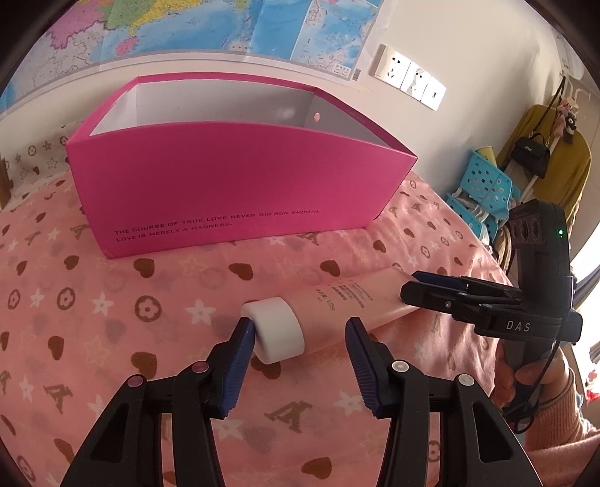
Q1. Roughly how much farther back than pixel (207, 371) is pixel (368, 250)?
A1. 6.6 inches

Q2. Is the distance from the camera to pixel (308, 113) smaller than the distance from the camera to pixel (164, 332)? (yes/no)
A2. No

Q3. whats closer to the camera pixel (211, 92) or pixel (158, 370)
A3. Pixel (158, 370)

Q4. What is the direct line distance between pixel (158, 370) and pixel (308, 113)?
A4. 16.2 inches

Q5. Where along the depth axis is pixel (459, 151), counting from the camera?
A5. 24.1 inches

